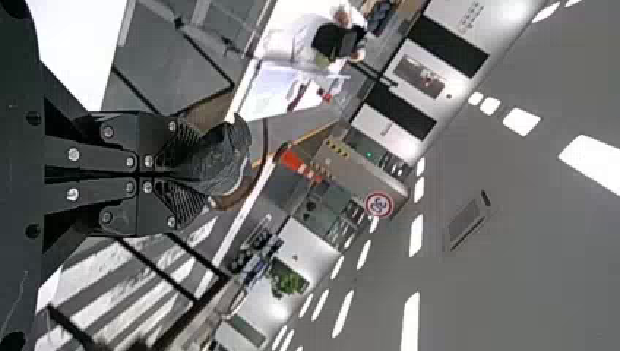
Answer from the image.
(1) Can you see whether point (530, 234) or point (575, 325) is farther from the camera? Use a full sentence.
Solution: Measured from the camera, the farther of point (530, 234) and point (575, 325) is point (530, 234).
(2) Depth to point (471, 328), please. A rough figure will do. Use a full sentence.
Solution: Along the camera's viewing axis, point (471, 328) is 2.6 meters out.
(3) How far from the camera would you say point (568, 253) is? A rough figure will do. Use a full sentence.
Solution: In this image, the depth of point (568, 253) is roughly 2.2 meters.
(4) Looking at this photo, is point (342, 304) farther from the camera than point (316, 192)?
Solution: No.
